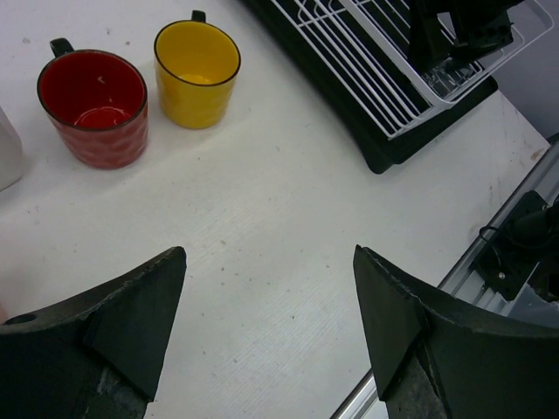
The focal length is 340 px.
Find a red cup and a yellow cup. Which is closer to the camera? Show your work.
Red cup: pixel (92, 92), depth: about 34.6 cm
Yellow cup: pixel (196, 56), depth: about 39.7 cm
Depths: 34.6 < 39.7
Closer to the camera: red cup
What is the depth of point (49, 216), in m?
0.334
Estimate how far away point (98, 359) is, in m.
0.077
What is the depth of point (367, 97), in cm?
44.2
